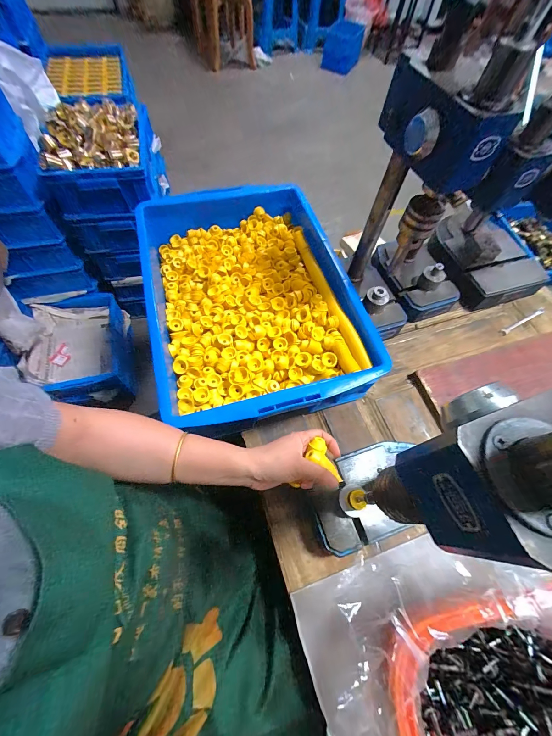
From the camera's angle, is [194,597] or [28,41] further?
[28,41]

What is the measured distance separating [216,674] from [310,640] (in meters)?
0.126

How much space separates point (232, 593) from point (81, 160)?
98.1 centimetres

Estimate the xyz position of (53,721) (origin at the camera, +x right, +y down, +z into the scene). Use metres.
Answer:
(-0.134, 0.213, 0.177)

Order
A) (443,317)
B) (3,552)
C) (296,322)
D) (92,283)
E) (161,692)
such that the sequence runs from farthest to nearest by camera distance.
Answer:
(92,283) > (443,317) > (296,322) > (161,692) > (3,552)

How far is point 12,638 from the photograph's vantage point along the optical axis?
0.579 feet

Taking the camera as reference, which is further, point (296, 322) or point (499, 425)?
point (296, 322)

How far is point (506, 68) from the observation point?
0.865ft

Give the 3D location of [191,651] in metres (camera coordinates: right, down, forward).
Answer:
(-0.104, 0.347, 0.359)

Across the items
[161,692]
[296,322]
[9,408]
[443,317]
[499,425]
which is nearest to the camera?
[499,425]

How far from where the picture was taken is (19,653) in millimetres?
176

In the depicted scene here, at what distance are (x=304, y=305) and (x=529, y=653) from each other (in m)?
0.540

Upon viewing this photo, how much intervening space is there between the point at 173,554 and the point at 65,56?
1.861 meters

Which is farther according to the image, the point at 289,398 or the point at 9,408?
the point at 289,398

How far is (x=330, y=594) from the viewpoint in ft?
1.351

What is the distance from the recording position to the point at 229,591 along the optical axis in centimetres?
42.2

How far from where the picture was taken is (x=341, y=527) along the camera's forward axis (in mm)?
414

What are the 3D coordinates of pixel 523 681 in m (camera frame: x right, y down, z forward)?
(0.287, 0.363, 0.339)

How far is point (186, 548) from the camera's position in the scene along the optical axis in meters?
0.387

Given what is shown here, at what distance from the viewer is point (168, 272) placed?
1.986ft

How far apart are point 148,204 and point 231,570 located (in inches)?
26.01

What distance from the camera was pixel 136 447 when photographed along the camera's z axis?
334 millimetres

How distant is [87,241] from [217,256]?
0.550 meters
